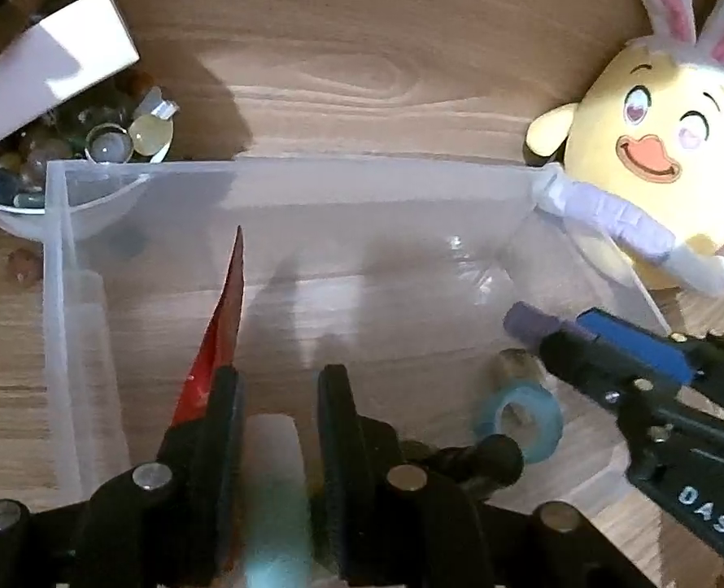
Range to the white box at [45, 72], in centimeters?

14.5 cm.

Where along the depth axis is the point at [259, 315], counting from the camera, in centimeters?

23.1 cm.

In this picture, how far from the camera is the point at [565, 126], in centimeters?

35.5 cm.

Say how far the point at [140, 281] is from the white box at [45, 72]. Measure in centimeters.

9.9 cm.

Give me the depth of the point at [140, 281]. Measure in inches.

8.0 in.

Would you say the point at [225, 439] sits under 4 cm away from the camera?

No.

